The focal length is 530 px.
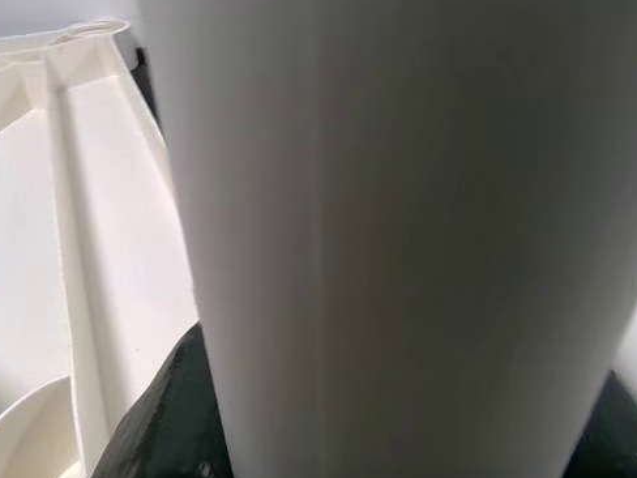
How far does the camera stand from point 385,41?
0.140 feet

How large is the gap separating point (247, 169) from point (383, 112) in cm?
1.4

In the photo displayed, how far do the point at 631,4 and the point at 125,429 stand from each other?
2.58 inches

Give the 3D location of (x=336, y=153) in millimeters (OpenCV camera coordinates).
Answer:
(2, -7, 47)

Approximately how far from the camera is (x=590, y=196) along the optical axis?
4.8cm

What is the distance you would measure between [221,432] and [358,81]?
0.041 metres

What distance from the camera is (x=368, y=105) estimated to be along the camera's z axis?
45mm

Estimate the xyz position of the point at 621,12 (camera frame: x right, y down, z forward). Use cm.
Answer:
(2.4, -1.8, 4.2)

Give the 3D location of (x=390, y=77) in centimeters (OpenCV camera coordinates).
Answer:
(0.6, -1.3, 4.4)

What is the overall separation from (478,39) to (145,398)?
2.14 inches

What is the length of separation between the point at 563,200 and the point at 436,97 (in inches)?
0.60

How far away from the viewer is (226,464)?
0.192 ft

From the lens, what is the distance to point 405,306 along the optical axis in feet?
0.168

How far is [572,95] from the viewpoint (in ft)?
0.144

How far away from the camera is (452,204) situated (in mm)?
47

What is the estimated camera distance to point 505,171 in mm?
46

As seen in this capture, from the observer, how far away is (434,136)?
0.045 meters

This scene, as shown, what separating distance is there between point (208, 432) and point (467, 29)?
48 millimetres
